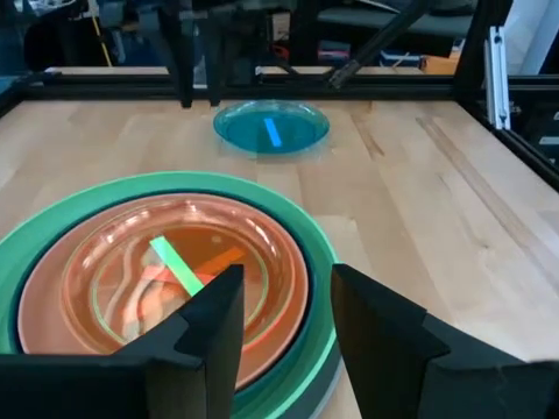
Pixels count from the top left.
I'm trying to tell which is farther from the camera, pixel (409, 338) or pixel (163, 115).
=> pixel (163, 115)
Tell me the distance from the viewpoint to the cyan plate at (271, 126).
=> about 51.9 cm
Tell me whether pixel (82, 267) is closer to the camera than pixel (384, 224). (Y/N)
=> Y
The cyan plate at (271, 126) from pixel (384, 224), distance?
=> about 22.9 cm
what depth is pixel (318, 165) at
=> about 44.5 cm
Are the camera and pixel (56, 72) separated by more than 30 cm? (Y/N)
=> Y
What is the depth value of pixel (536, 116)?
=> about 63.8 cm
